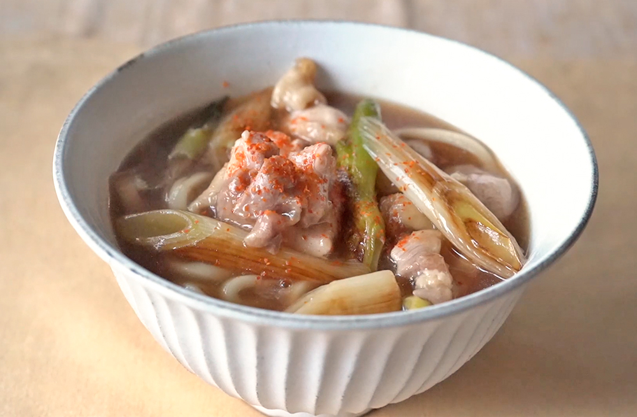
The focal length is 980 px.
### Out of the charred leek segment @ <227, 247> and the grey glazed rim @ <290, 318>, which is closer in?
grey glazed rim

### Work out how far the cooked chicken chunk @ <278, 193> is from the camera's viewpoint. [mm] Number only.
327

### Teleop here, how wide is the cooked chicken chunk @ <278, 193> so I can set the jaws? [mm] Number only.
37

